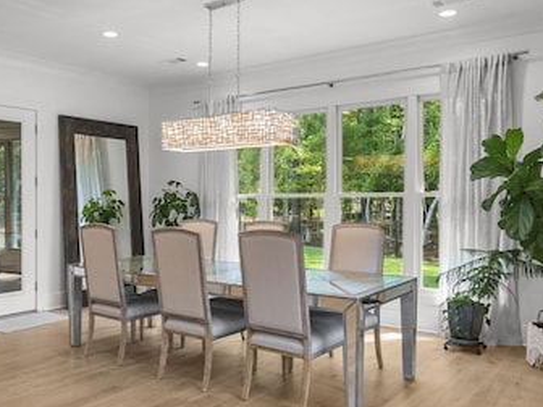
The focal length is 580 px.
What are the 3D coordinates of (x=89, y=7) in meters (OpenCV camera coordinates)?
(-1.42, -1.53, 4.40)

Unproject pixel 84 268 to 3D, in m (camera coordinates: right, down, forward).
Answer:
(-1.50, 0.53, 4.55)

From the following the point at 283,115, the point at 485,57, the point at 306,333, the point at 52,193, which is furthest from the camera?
the point at 52,193

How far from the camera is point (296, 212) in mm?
6503

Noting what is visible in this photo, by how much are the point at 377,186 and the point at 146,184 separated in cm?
306

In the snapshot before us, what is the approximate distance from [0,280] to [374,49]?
14.6ft

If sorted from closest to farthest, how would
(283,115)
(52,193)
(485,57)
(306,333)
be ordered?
(306,333), (283,115), (485,57), (52,193)

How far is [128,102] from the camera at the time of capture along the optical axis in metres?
7.21

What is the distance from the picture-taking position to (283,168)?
21.7 ft

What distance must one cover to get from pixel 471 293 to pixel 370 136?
1876 millimetres

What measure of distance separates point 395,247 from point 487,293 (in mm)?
1228

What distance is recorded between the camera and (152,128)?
7.53m

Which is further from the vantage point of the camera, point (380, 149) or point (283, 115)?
point (380, 149)

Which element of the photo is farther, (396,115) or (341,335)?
(396,115)

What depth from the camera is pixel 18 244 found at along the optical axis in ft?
19.5

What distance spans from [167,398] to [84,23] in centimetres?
314

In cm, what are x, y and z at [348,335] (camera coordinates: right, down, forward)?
(43, 75, 337)

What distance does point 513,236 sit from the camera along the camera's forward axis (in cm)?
438

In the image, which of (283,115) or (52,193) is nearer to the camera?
(283,115)

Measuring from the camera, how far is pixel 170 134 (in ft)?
15.3

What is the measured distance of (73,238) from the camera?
6.40 m

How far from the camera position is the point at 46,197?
620 cm

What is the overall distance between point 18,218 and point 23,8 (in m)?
2.43
